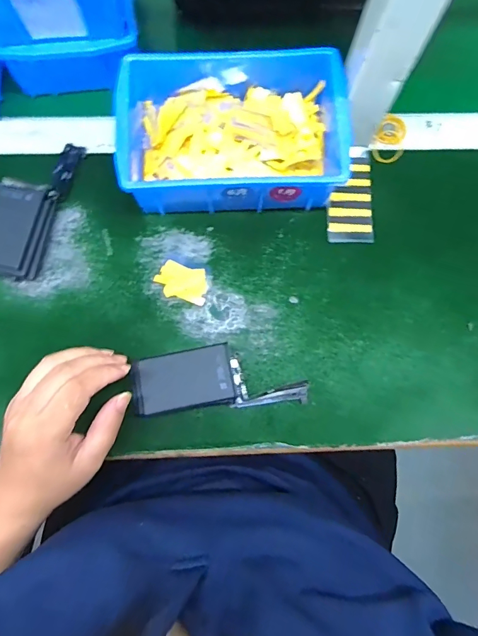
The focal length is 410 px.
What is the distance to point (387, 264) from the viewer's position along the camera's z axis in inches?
15.71

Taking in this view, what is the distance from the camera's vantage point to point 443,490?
0.992m

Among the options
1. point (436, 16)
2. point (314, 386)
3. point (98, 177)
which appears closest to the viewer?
point (436, 16)

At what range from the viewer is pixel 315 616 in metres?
0.212

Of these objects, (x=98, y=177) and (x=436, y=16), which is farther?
(x=98, y=177)

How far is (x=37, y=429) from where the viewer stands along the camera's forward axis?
0.265 metres

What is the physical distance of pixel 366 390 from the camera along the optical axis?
36.9cm

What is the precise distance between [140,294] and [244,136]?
0.593ft

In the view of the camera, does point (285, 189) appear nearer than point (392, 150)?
Yes

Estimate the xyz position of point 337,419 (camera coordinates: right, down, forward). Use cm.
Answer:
(8.8, 9.0, 36.3)

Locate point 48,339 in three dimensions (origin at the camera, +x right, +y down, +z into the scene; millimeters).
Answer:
(-176, 20, 375)

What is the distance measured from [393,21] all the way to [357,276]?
0.659 ft

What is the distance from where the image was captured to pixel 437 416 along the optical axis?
368 mm

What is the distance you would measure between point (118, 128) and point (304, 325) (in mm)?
239

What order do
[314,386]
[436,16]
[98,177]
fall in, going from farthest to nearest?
[98,177] > [314,386] > [436,16]

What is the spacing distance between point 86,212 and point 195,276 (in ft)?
0.425

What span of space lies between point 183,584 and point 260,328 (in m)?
0.212

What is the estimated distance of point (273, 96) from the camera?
0.404 m

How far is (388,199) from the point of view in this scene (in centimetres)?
41.4

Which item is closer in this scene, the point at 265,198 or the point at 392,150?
the point at 265,198

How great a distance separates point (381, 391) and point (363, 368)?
0.025 metres

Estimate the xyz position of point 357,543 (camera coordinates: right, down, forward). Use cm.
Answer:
(7.7, 14.7, 26.5)

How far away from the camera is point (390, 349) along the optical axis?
380 mm
